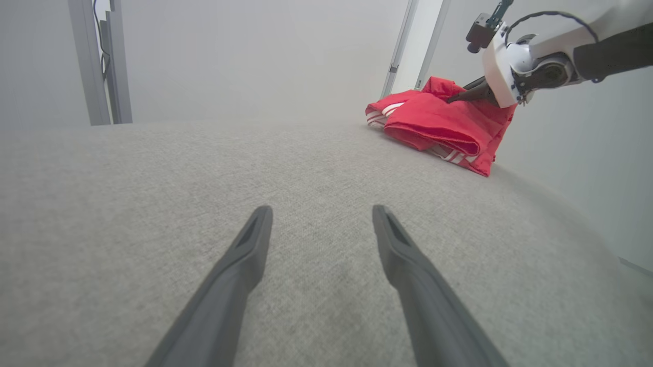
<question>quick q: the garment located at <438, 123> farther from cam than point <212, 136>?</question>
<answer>yep</answer>
